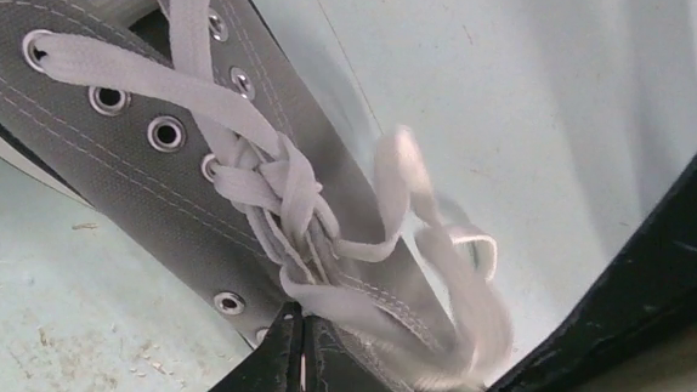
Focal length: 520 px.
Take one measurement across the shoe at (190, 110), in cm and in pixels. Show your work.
Real size ~ 7.1 cm
Edges: (112, 220), (259, 15)
Apparent size = sqrt((259 - 112)**2 + (220 - 15)**2) = 252 px
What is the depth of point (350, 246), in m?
0.140
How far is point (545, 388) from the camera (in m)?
0.085
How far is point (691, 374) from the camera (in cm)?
7.7
